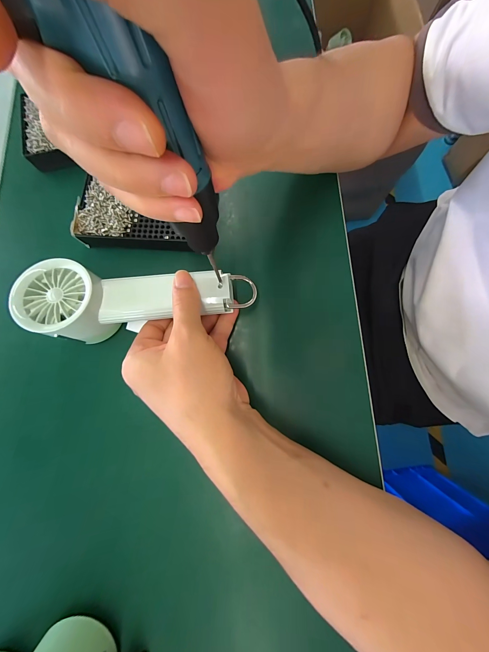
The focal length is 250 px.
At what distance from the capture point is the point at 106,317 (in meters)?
0.22

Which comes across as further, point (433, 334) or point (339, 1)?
point (339, 1)

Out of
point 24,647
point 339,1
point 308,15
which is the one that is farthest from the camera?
point 339,1

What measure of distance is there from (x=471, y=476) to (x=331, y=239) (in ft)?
3.16

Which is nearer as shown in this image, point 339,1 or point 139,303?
point 139,303

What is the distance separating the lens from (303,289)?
0.28 meters

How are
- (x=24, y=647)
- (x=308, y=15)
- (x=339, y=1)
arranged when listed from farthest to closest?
(x=339, y=1), (x=24, y=647), (x=308, y=15)

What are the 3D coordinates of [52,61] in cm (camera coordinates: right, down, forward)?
(-5.5, -7.6, 6.8)

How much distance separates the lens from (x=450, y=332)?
26.5cm

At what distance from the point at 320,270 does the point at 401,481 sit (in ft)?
3.05

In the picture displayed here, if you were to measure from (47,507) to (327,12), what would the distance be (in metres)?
1.51

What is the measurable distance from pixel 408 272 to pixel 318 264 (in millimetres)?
171

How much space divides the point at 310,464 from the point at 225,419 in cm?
7.5

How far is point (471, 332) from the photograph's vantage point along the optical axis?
0.811ft

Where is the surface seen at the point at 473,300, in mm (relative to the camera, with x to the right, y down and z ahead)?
(237, -28, 248)

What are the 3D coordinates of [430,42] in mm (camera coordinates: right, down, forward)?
(154, -235, 183)

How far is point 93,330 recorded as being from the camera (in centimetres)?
23.3

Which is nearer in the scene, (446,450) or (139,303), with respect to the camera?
(139,303)

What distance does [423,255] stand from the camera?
0.31 meters

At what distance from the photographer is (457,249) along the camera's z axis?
0.26 m

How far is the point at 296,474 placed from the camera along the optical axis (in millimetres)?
174

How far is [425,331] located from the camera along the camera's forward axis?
29.1 cm
